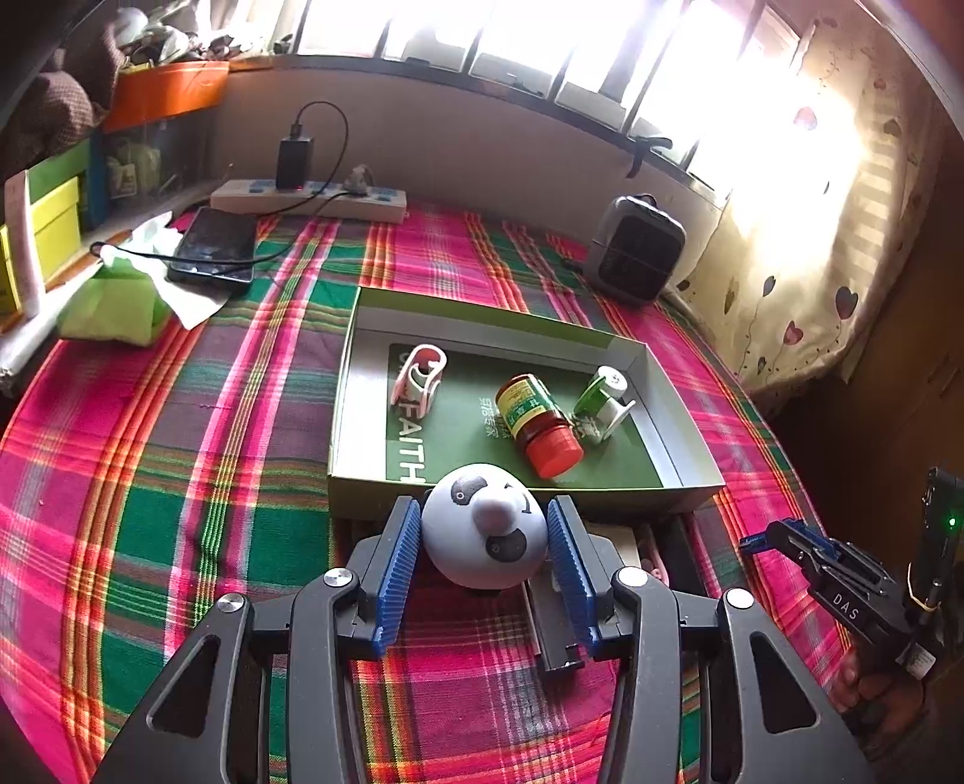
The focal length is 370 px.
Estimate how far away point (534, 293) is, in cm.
38.1
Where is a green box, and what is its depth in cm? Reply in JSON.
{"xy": [657, 464], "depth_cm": 25.4}
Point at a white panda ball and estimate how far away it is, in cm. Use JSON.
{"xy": [483, 526], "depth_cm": 10.5}
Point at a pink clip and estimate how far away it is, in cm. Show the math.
Position in the image: (420, 377)
Edges: (400, 371), (436, 387)
Size in the image = √((436 − 400)² + (387 − 371)²) = 39 px
True size ≈ 2.3 cm
Depth = focal length × true size ÷ size in the image = 370 × 2.3 ÷ 39 = 21.8 cm
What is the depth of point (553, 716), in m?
0.121
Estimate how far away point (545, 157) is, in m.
0.489
